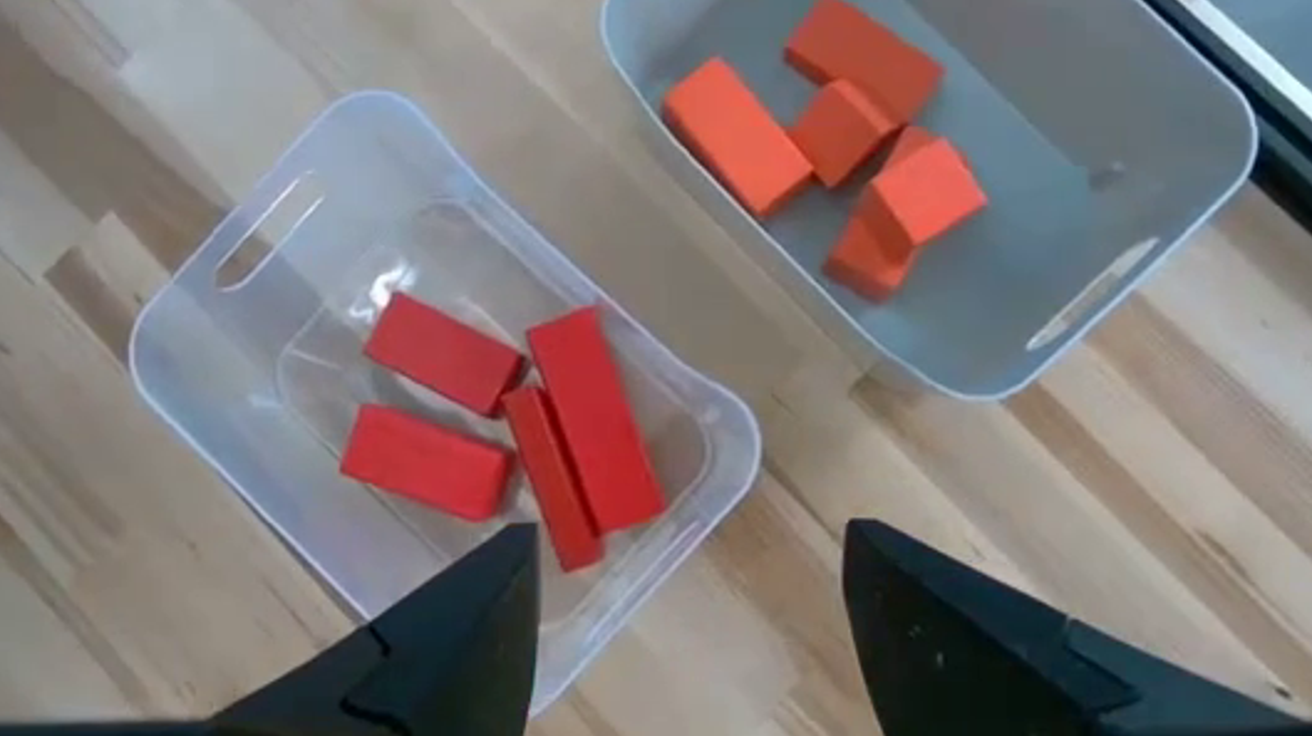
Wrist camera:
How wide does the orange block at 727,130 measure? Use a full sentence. The span of the orange block at 727,130 from edge to edge is 1.2 inches.
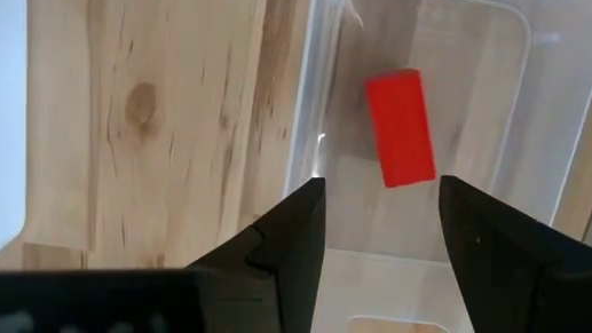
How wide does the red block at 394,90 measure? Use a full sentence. The span of the red block at 394,90 from edge to edge is 1.1 inches.
